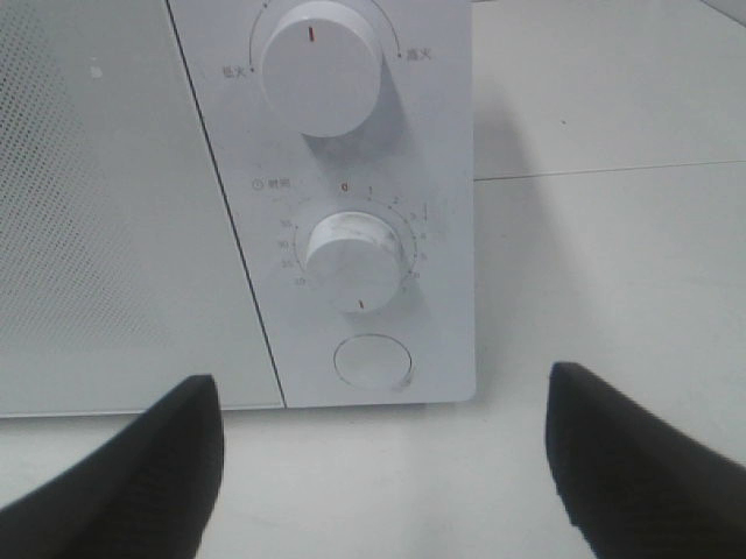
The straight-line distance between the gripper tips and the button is 14.5 centimetres.
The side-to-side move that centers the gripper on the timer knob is 0.5 centimetres left.
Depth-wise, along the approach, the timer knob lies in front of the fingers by 9.7 centimetres.
